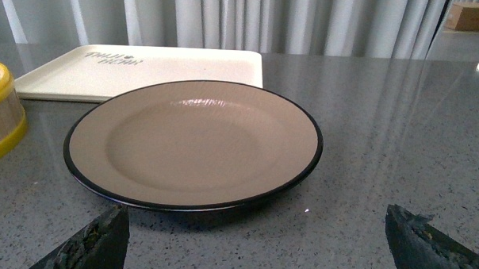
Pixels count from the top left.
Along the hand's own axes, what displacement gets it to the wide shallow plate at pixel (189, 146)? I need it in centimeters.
Move the gripper 4.6 cm left, 9.7 cm down and 20.4 cm forward.
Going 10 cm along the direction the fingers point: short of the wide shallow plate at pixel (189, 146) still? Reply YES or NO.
YES.
